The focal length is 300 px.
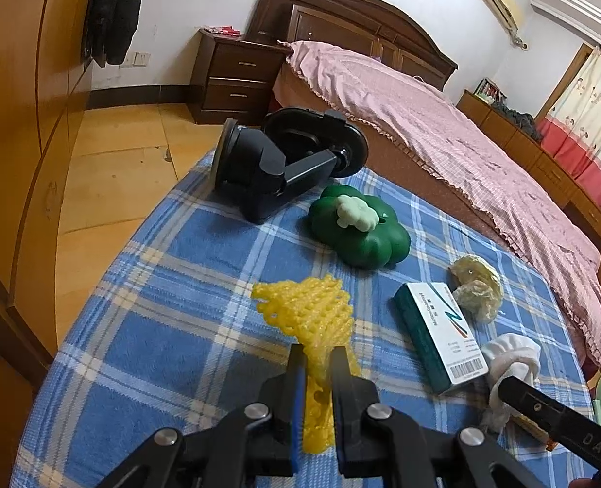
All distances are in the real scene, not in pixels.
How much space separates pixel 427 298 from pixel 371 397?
154 millimetres

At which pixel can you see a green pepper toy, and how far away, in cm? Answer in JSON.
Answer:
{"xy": [360, 233], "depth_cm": 23.0}

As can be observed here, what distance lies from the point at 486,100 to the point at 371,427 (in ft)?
12.471

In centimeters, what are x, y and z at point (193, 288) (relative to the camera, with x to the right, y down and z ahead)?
(-6.7, 2.6, 17.8)

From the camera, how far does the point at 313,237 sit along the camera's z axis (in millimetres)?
252

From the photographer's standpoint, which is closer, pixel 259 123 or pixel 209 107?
pixel 209 107

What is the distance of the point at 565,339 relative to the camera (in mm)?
297

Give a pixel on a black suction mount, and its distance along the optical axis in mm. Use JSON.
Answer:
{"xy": [277, 160], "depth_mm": 226}

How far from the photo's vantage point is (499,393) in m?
0.152

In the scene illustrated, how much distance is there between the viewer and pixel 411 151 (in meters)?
0.948

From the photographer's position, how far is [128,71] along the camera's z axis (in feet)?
4.307

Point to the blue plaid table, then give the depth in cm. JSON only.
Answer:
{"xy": [170, 326], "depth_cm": 15.5}

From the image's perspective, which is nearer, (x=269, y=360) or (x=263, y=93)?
(x=269, y=360)

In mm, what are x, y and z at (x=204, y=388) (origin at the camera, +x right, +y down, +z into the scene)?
(-51, 73, 136)

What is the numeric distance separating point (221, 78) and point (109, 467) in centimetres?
164.8

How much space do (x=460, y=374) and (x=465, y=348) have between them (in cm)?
2.6

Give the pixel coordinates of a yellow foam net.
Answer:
[311, 318]

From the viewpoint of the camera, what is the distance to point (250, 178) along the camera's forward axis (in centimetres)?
22.2

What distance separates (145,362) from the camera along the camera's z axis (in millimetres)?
134

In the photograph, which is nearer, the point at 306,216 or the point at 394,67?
the point at 306,216

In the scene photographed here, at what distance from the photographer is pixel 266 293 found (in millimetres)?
134
